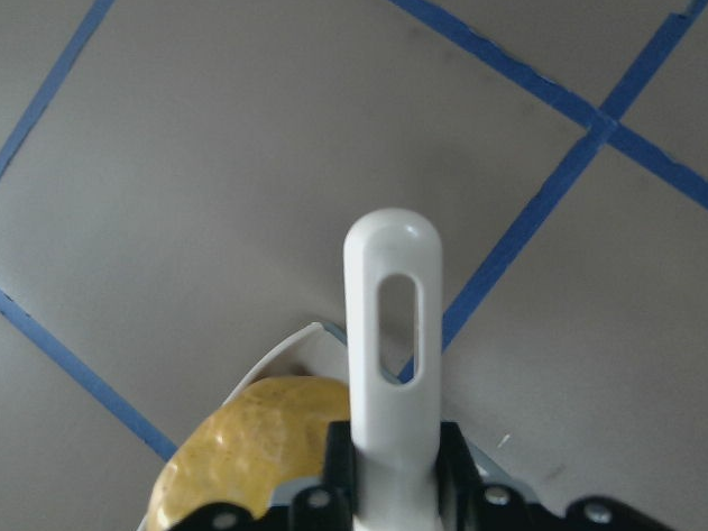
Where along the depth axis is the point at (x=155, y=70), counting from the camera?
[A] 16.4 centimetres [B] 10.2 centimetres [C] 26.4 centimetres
[C] 26.4 centimetres
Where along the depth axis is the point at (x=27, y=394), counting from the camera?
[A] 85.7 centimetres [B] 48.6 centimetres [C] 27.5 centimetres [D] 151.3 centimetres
[C] 27.5 centimetres
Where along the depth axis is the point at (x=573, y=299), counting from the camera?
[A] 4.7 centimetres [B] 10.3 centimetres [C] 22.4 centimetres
[C] 22.4 centimetres
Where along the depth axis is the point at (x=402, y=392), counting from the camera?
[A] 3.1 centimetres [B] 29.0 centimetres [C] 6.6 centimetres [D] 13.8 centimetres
[D] 13.8 centimetres
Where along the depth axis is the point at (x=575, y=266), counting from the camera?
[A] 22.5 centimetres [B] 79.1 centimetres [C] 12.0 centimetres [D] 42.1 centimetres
[A] 22.5 centimetres
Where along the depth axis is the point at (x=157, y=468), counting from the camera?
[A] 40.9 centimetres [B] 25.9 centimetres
[B] 25.9 centimetres
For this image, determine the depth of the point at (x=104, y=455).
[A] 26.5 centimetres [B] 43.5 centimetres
[A] 26.5 centimetres
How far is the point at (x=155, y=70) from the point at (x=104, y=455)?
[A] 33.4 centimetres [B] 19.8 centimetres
[B] 19.8 centimetres
